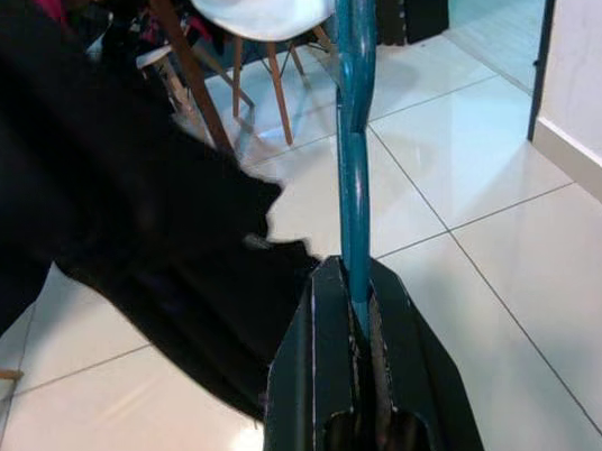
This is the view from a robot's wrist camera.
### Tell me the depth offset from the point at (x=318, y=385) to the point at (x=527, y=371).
Something like 80.8 cm.

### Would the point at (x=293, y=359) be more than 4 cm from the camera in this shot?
Yes

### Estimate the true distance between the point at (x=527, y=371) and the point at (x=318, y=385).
95.3 cm

